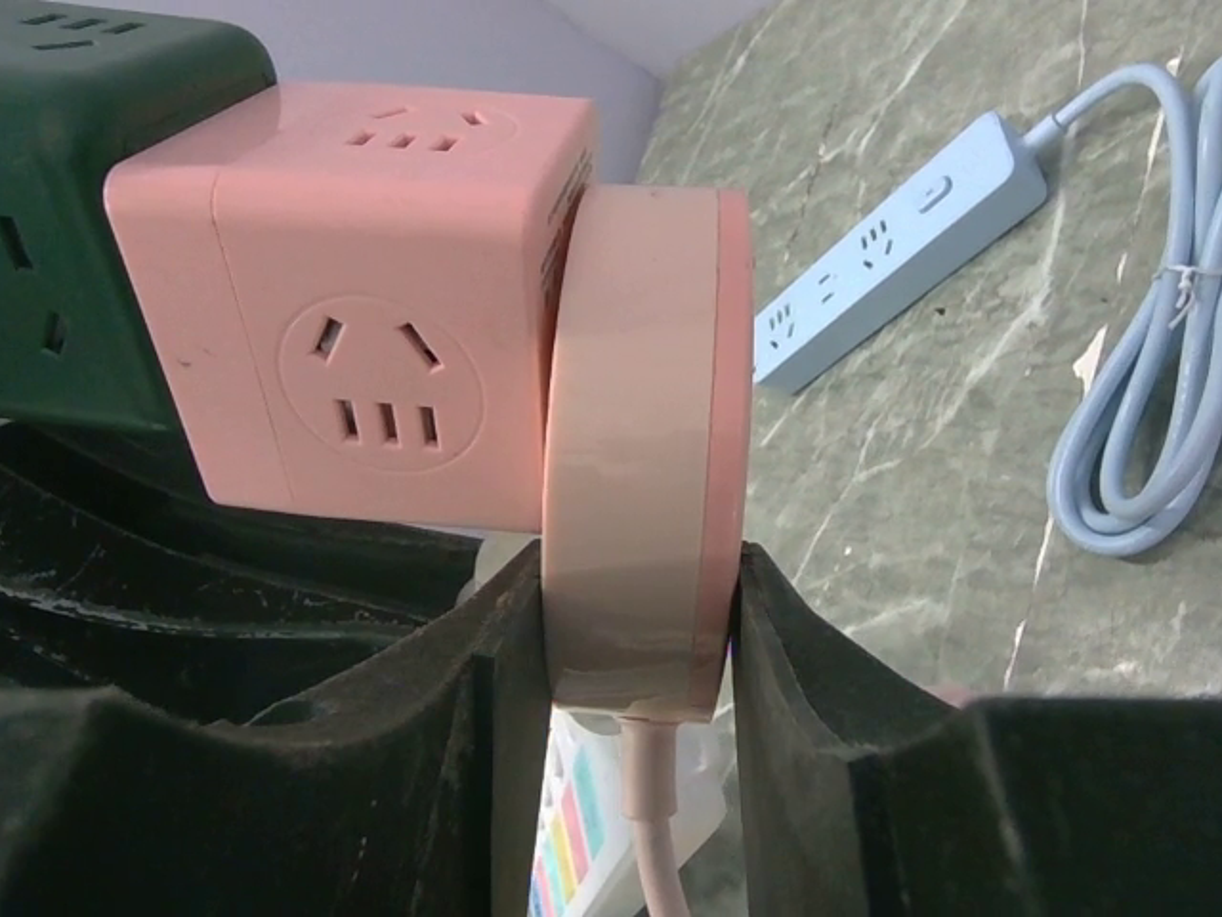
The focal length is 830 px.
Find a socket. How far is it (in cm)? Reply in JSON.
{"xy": [970, 195], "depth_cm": 35.3}
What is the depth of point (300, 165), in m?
0.116
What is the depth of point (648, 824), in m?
0.149
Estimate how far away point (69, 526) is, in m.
0.171
